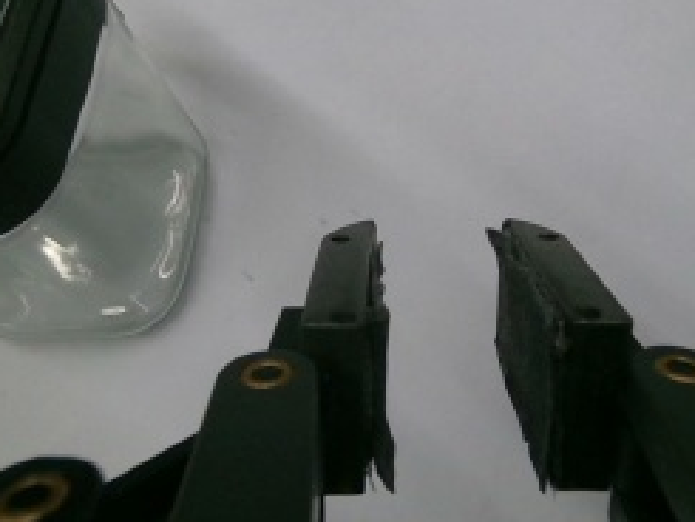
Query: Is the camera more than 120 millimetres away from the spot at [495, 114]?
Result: Yes
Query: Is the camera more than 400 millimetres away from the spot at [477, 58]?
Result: No
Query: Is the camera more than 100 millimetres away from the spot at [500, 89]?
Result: Yes
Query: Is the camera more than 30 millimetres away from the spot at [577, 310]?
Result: Yes
